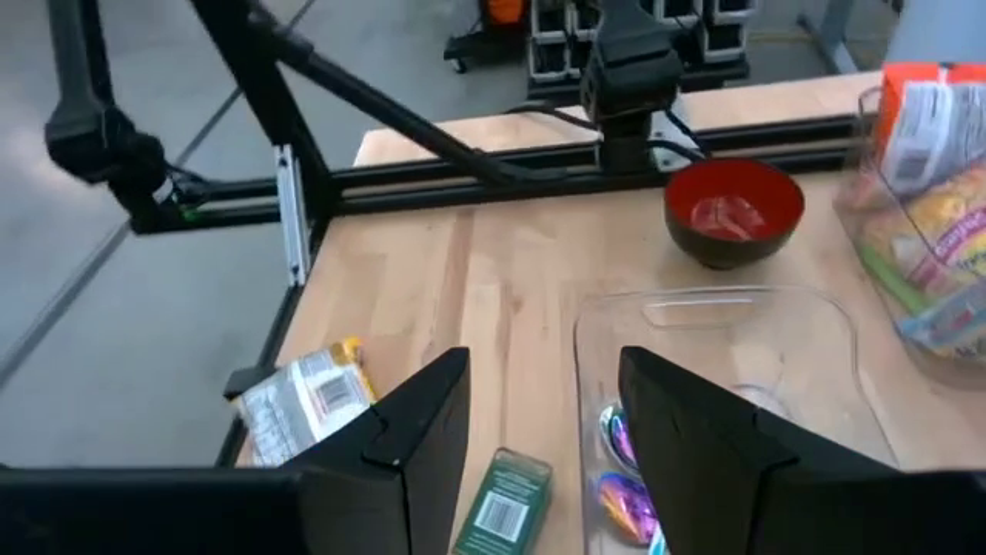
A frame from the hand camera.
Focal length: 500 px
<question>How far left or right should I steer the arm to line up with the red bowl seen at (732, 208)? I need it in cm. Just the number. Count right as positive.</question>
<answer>21.0</answer>
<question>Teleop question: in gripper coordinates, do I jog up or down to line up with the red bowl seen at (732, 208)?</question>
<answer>down</answer>
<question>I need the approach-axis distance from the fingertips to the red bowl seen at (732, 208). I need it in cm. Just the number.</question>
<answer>36.3</answer>
